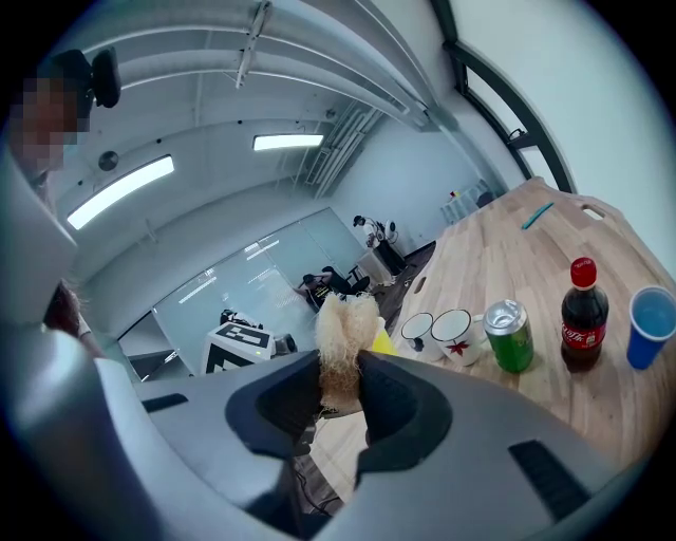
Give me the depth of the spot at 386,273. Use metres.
3.2
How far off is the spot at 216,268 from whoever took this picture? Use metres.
2.4
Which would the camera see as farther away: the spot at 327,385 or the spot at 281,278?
spot at 281,278
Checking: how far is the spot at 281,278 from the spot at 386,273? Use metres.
2.1
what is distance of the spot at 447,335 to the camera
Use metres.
0.2
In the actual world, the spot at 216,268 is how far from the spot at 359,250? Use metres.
3.1
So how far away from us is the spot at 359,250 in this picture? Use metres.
4.0
